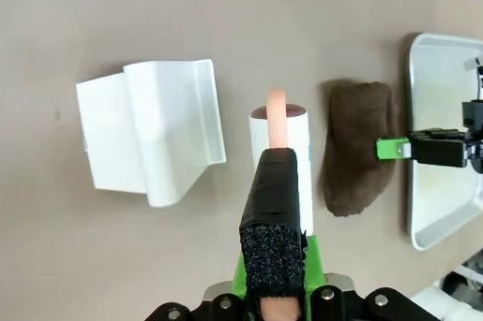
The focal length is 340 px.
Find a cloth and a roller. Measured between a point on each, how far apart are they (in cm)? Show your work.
Cloth: at (356, 157), depth ≈ 41.3 cm
Roller: at (281, 157), depth ≈ 15.3 cm
Gap in the image plane ≈ 10.6 cm
Depth gap = 41.3 - 15.3 = 26.0 cm
Total distance = √(gap in the image plane² + depth gap²) = √(10.6² + 26.0²) = 28.1 cm
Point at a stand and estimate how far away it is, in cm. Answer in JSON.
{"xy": [152, 130], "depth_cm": 23.6}
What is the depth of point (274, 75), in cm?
37.6
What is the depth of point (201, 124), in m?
0.319
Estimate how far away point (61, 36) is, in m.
0.260
